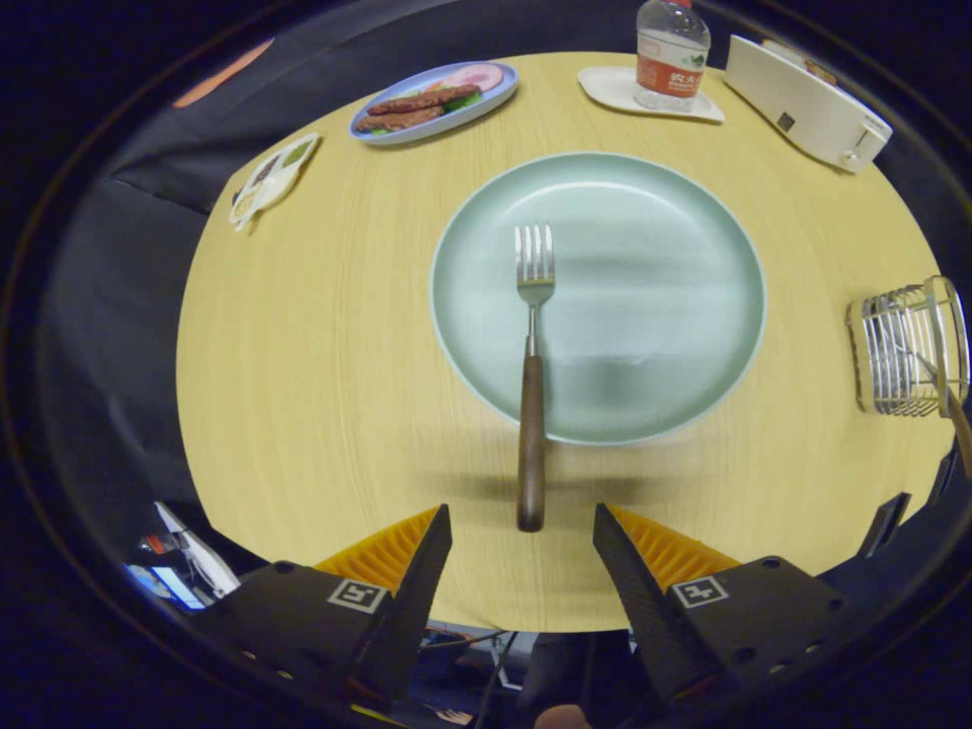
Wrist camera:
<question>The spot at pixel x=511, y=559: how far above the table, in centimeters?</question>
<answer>Approximately 0.0 centimeters</answer>
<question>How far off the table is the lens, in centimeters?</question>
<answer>Approximately 20.1 centimeters</answer>
